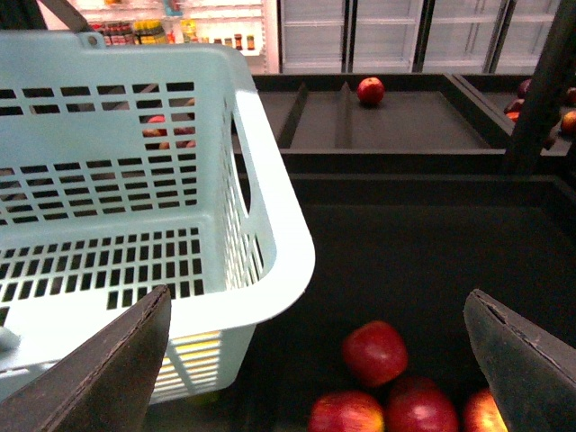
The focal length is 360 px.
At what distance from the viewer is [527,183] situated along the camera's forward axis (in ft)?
2.463

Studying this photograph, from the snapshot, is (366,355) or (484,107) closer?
(366,355)

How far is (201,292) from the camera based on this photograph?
0.360 meters

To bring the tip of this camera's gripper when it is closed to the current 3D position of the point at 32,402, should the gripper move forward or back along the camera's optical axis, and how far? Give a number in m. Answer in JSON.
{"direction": "back", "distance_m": 0.040}

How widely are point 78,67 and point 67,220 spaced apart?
172 millimetres

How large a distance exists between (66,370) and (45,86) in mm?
323

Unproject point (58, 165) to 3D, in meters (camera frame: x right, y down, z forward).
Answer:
(-0.235, -0.057, 0.364)

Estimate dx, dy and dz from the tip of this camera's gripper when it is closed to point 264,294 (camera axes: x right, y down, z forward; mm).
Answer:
(-18, 8, 45)

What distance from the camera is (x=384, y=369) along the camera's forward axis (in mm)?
409

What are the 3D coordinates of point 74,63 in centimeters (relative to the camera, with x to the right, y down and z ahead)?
(-18.1, -13.3, 29.9)

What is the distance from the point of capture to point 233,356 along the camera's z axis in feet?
0.809

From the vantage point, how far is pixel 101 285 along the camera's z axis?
1.198ft

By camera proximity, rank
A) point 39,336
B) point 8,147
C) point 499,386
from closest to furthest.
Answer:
point 499,386 < point 39,336 < point 8,147

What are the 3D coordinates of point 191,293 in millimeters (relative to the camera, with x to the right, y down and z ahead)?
(-96, 73, 355)

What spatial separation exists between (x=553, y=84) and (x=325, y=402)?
2.206 ft

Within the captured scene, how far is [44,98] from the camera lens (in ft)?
1.022

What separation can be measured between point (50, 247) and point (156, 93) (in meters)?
0.221

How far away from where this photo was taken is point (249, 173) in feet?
0.731

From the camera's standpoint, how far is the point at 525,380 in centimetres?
7.7

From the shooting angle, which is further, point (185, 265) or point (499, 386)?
point (185, 265)

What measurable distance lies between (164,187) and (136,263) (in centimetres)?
8.6

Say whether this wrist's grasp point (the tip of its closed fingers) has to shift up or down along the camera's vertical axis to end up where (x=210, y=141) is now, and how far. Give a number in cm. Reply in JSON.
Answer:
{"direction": "up", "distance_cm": 10.2}

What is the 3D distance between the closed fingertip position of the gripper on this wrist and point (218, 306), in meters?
0.055

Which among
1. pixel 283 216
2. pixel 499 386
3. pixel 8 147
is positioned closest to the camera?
pixel 499 386

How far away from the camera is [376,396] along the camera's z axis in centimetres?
43.0

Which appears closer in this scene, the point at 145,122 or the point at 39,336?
the point at 39,336

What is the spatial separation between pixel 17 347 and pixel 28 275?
12.12 inches
